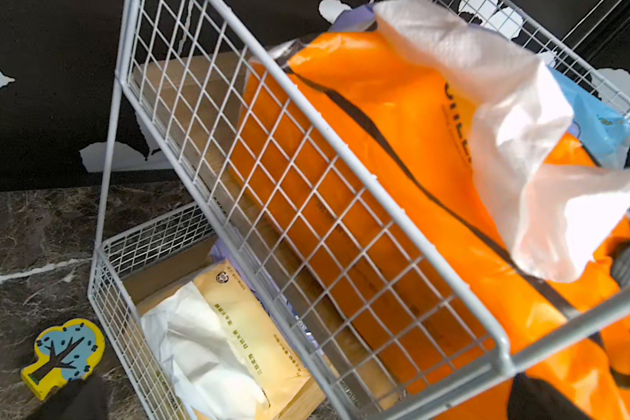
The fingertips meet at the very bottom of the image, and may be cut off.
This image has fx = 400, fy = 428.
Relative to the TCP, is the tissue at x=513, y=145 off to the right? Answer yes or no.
yes
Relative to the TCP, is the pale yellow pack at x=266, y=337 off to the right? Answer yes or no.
no
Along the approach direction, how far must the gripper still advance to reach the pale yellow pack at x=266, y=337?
approximately 180 millimeters
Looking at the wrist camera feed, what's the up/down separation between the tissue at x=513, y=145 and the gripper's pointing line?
39 millimeters up
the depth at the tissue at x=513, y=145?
approximately 122 millimeters
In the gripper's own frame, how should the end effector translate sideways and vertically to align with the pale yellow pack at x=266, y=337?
40 millimeters left, 182 millimeters down
